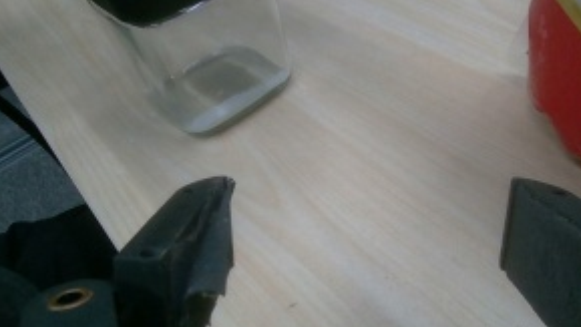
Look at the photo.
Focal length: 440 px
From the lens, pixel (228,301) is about 17.2 cm away.
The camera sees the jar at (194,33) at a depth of 19.3 cm.
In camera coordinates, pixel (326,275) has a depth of 17.0 cm.
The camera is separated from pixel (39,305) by 6.4 cm.
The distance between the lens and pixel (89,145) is 25.1 cm.
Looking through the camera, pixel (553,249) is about 7.8 cm away.
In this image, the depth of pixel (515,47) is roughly 23.3 cm.
